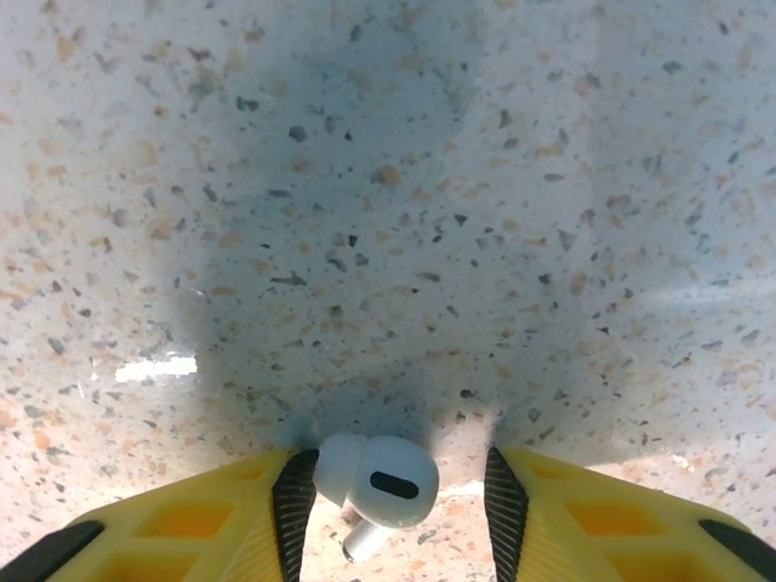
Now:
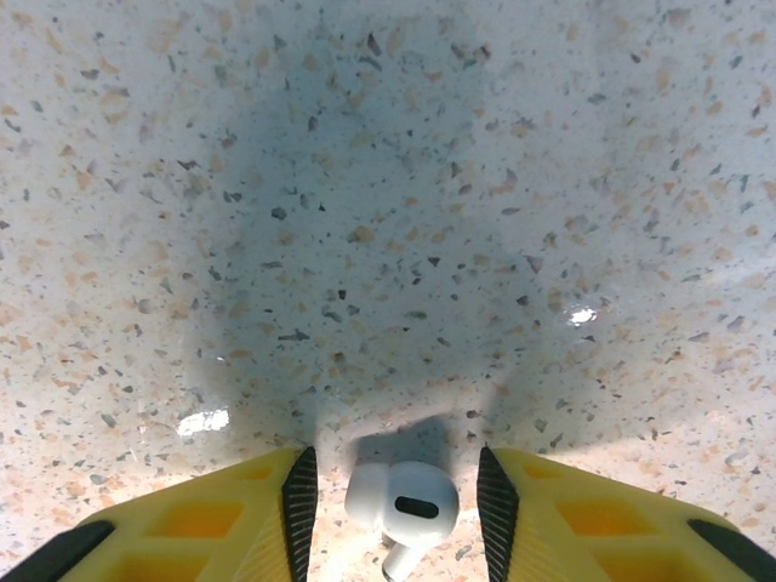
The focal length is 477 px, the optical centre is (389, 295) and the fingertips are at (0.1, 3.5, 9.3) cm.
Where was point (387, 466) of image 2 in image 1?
[365, 438]
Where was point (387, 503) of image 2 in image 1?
[361, 478]
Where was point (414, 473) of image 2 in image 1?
[394, 449]
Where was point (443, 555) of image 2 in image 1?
[405, 538]
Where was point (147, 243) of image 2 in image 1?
[134, 142]
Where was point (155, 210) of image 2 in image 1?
[151, 103]
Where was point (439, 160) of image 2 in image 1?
[490, 105]
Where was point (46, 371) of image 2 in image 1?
out of view
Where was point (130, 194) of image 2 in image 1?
[122, 78]
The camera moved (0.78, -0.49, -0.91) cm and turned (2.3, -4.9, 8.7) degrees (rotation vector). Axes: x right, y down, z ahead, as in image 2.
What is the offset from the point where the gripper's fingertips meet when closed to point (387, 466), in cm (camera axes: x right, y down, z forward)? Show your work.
Match in image 1: (365, 438)
Lens distortion: small
Without the rotation = (365, 438) rotated by (-2.3, 4.9, -8.7) degrees = (429, 458)
Disparity in x = 429 − 387 = 42 px
Pixels from centre = 429 − 389 = 40 px
Depth = (focal length × move right − pixels from centre × move ahead) / disparity = (477 × 0.78 − 40 × (-0.91)) / 42 = (372.06 − (-36.4)) / 42 = 408.46 / 42 = 9.7 cm
Right of the camera = (x − centre x) × depth / focal length = (387 − 389) × 9.7 / 477 = 0.0 cm
Down from the camera = (y − centre y) × depth / focal length = (466 − 295) × 9.7 / 477 = 3.5 cm
Offset = (right, down, depth) − fingertips = (0.0, 3.5, 9.7) − (0.1, 3.5, 9.3) = (-0.1, 0.0, 0.4) cm
Would closing now pinch that exact spot? yes
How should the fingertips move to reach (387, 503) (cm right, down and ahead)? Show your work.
Match in image 1: (361, 478)
Lens distortion: small
Without the rotation = (361, 478) rotated by (-2.3, 4.9, -8.7) degrees = (432, 500)
Disparity in x = 432 − 387 = 45 px
Pixels from centre = 432 − 389 = 43 px
Depth = (focal length × move right − pixels from centre × move ahead) / disparity = (477 × 0.78 − 43 × (-0.91)) / 45 = (372.06 − (-39.13)) / 45 = 411.19 / 45 = 9.1 cm
Right of the camera = (x − centre x) × depth / focal length = (387 − 389) × 9.1 / 477 = 0.0 cm
Down from the camera = (y − centre y) × depth / focal length = (503 − 295) × 9.1 / 477 = 4.0 cm
Offset = (right, down, depth) − fingertips = (0.0, 4.0, 9.1) − (0.1, 3.5, 9.3) = (-0.1, 0.5, -0.2) cm
Would closing now pinch that exact spot? yes
